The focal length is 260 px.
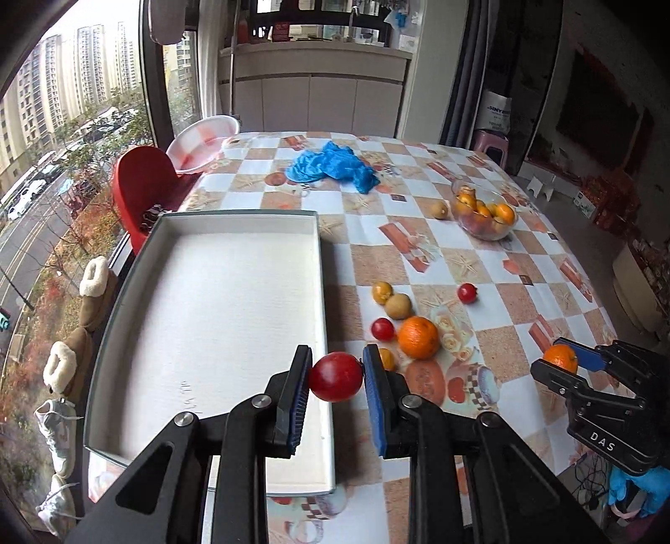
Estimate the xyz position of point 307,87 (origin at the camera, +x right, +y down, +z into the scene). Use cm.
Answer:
(-18.2, -117.8, 119.2)

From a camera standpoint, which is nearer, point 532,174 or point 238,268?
point 238,268

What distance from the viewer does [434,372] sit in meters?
0.221

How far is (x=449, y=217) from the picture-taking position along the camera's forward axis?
0.385m

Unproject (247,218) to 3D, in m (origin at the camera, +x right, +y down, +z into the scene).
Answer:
(-0.112, -0.084, 0.301)

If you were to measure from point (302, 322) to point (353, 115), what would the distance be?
1580 millimetres

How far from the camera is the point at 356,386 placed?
0.108 m

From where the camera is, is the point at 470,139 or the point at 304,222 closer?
the point at 304,222

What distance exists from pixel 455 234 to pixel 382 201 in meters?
0.125

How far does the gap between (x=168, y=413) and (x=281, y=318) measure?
0.141 m

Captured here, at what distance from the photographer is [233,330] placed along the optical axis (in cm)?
22.7

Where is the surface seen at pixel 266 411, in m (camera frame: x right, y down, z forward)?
(-0.023, 0.041, 0.075)

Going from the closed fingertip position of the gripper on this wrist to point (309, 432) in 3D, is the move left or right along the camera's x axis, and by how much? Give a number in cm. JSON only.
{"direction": "left", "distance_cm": 2.2}

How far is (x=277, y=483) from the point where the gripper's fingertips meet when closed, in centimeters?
12.6

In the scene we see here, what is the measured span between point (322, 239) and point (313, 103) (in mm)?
1430

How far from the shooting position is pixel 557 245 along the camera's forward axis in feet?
1.227

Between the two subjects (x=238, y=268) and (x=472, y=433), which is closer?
(x=472, y=433)

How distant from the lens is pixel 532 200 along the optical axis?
1.751m

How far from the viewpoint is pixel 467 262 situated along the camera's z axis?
1.051 ft

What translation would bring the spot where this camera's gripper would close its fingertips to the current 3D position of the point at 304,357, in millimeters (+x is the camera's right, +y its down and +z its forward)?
(-14, -4, -23)

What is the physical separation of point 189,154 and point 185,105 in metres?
0.529

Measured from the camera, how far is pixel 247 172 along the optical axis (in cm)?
42.5

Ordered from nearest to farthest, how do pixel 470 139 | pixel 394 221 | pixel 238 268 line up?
pixel 238 268
pixel 394 221
pixel 470 139

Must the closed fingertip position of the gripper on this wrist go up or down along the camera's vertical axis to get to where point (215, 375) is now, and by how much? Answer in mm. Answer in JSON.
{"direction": "down", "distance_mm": 43}

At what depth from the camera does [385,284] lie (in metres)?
0.258

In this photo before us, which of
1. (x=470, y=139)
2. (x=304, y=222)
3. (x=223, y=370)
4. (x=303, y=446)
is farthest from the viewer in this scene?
(x=470, y=139)

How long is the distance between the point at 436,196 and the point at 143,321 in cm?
48.3
